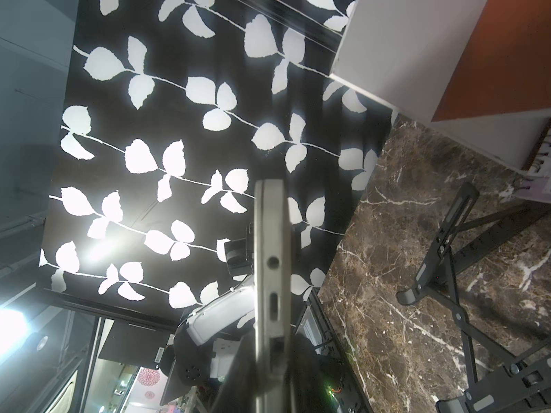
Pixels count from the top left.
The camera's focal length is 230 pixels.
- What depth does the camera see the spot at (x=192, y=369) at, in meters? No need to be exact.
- Around 0.47 m.
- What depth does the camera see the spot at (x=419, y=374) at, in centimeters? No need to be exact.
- 41 cm, roughly.
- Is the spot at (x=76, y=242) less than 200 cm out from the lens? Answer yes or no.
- yes
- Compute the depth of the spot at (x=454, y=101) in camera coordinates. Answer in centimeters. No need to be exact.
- Maybe 22 cm.
